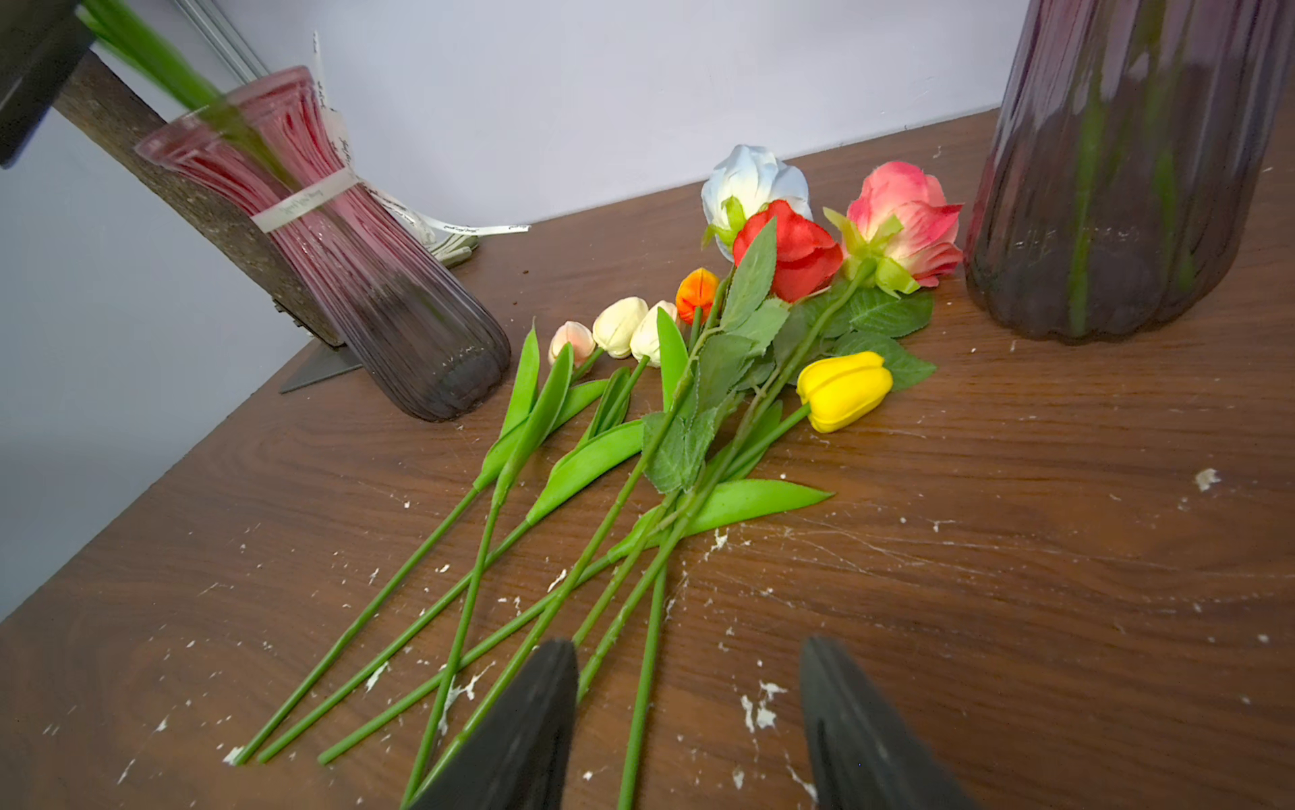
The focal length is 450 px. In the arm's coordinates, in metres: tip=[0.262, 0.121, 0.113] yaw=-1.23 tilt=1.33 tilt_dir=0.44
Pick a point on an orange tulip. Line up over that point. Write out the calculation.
Orange tulip: at (695, 296)
Where the gripper would land: (776, 779)
Gap right in the picture ≈ -0.005 m
Gap up in the picture ≈ 0.245 m
Picture right, in the arm's axes = (cos(yaw), sin(yaw)) = (cos(-1.23), sin(-1.23)) = (0.334, -0.942)
Picture up, in the arm's axes = (-sin(yaw), cos(yaw)) = (0.942, 0.334)
Move = gap right · picture right + gap up · picture up = -0.005 · (0.334, -0.942) + 0.245 · (0.942, 0.334) = (0.229, 0.087) m
New position = tip + move = (0.262, 0.121) + (0.229, 0.087) = (0.491, 0.208) m
Length of the move = √(0.229² + 0.087²) = 0.245 m
Lined up before moving (within 0.02 m)? 0.245 ≥ 0.02, so no
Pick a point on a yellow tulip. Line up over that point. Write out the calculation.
Yellow tulip: at (843, 386)
Where the gripper would land: (776, 779)
Gap right in the picture ≈ 0.064 m
Gap up in the picture ≈ 0.135 m
Picture right, in the arm's axes = (cos(yaw), sin(yaw)) = (cos(-1.23), sin(-1.23)) = (0.334, -0.942)
Picture up, in the arm's axes = (-sin(yaw), cos(yaw)) = (0.942, 0.334)
Move = gap right · picture right + gap up · picture up = 0.064 · (0.334, -0.942) + 0.135 · (0.942, 0.334) = (0.149, -0.015) m
New position = tip + move = (0.262, 0.121) + (0.149, -0.015) = (0.411, 0.106) m
Length of the move = √(0.149² + (-0.015)²) = 0.150 m
Lined up before moving (within 0.02 m)? 0.150 ≥ 0.02, so no
